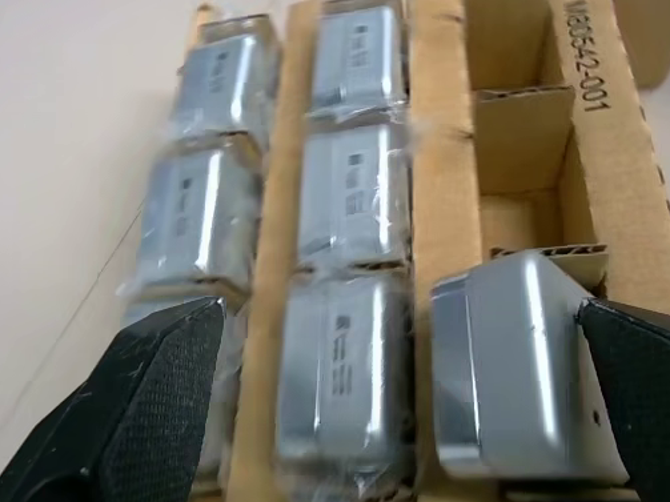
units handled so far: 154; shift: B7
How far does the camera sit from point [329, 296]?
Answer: roughly 115 millimetres
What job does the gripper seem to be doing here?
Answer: Packing or unpacking silver blocks in cardboard dividers
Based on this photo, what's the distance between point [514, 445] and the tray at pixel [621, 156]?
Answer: roughly 82 millimetres
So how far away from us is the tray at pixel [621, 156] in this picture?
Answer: roughly 127 millimetres
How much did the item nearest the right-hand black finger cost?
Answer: Can't tell its price from a photo
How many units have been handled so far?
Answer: 154 units
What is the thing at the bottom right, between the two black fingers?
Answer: A shiny silver rectangular block
